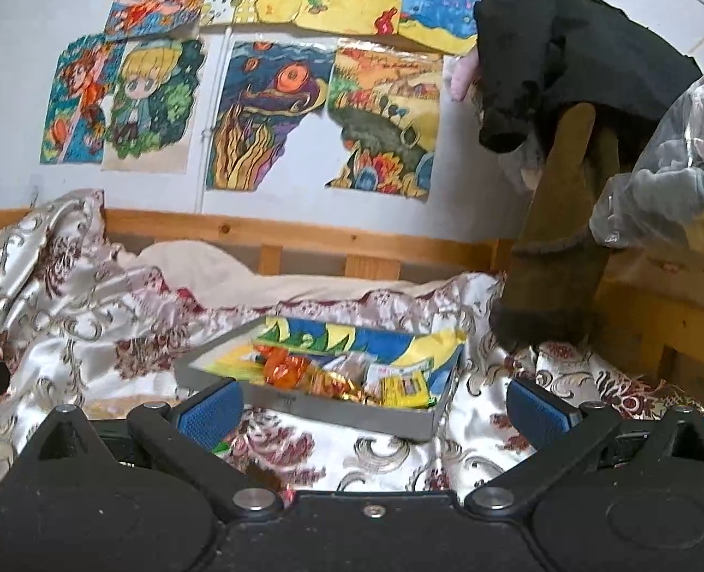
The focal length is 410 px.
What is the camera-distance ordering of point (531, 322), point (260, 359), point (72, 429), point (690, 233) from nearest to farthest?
1. point (72, 429)
2. point (690, 233)
3. point (531, 322)
4. point (260, 359)

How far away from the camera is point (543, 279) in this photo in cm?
49.7

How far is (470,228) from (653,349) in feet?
1.934

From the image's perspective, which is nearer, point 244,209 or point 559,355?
point 559,355

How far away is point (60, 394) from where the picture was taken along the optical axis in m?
0.389

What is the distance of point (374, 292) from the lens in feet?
2.582

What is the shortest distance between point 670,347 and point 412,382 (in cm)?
32.5

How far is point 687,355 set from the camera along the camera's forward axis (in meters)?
0.341

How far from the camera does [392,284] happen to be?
838 millimetres

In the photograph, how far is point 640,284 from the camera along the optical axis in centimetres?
46.4

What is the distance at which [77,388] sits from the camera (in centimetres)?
42.9

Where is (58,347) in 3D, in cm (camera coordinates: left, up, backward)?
(39.7, -8.3, -44.1)

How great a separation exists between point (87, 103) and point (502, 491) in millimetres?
1226

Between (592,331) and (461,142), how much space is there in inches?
22.54

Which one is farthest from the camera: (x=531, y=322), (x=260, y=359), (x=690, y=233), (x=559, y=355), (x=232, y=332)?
(x=232, y=332)

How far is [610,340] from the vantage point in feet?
1.602

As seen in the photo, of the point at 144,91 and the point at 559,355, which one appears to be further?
the point at 144,91

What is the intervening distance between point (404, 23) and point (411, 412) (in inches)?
35.16

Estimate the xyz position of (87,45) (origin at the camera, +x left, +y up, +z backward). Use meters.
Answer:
(0.770, 0.680, -0.831)

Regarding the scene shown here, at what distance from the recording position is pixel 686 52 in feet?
2.778

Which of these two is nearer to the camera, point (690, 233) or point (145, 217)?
point (690, 233)

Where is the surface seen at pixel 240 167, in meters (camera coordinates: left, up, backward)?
(0.265, 0.278, -0.914)

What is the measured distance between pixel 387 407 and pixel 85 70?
115.8 cm
